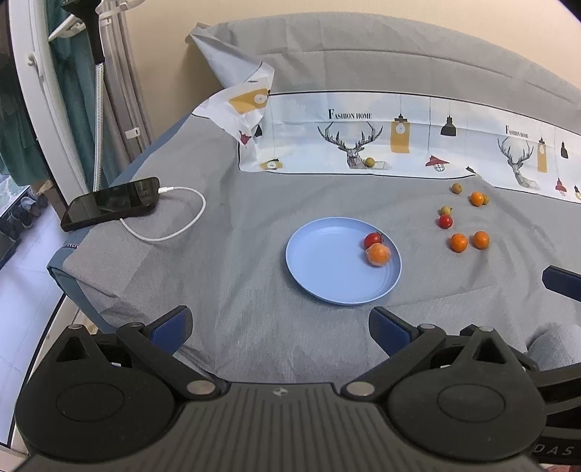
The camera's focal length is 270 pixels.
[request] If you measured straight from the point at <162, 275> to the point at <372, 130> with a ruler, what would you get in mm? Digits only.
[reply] 682
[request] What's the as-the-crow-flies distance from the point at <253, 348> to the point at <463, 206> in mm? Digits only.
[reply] 571
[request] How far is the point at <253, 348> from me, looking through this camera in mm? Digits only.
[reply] 350
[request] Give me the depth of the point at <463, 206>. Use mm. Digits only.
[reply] 567
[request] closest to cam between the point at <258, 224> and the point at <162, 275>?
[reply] point at <162, 275>
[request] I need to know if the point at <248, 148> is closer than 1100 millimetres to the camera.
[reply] Yes
